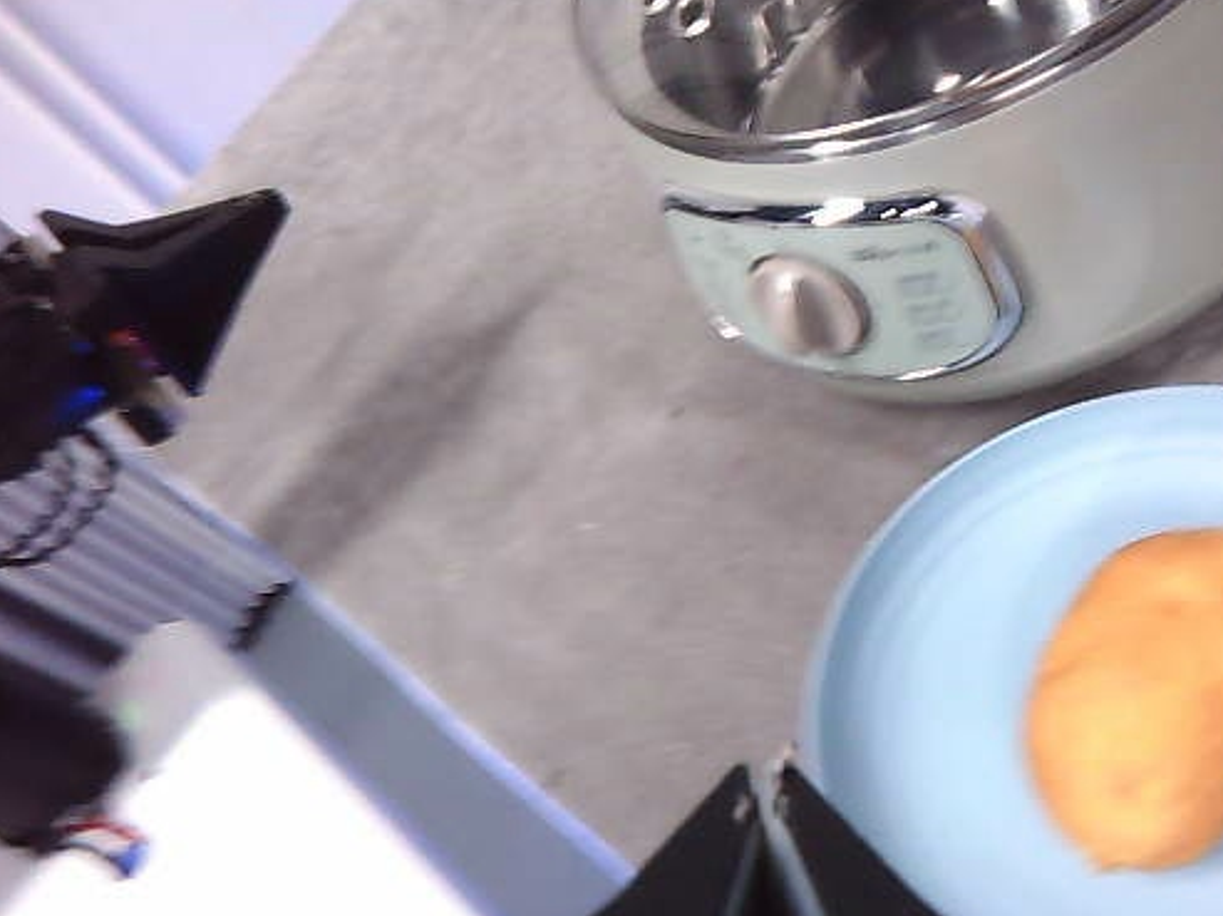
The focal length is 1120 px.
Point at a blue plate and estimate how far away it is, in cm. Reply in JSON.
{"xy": [943, 634], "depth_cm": 36.5}
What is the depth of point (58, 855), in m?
0.482
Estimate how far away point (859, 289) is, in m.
0.334
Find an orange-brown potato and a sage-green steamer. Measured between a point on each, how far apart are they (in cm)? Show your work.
Orange-brown potato: pixel (1164, 696), depth ~ 27.5 cm
Sage-green steamer: pixel (943, 207), depth ~ 30.9 cm
Difference in the image plane ~ 14.0 cm
Depth difference = 30.9 - 27.5 = 3.4 cm
Straight-line distance = sqrt(difference in the image plane**2 + depth difference**2) = sqrt(14.0**2 + 3.4**2) = 14.4 cm
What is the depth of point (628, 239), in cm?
53.0
